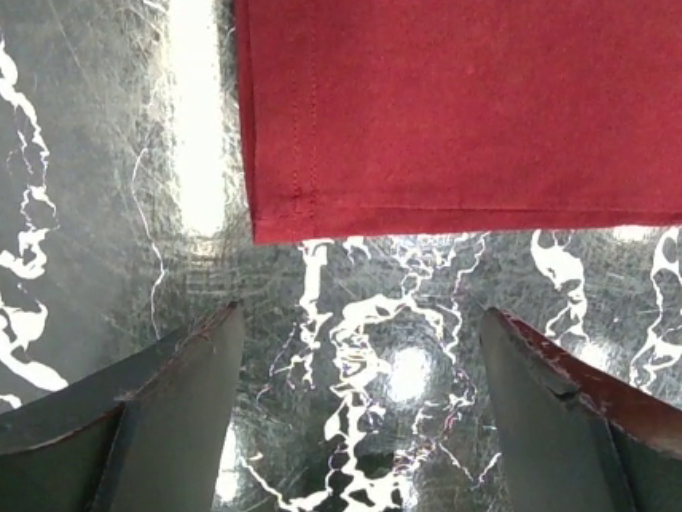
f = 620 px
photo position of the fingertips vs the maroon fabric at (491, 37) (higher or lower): lower
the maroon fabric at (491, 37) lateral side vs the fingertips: right
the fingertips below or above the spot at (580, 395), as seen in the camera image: above
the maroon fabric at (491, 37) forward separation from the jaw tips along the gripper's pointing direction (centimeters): 10.2
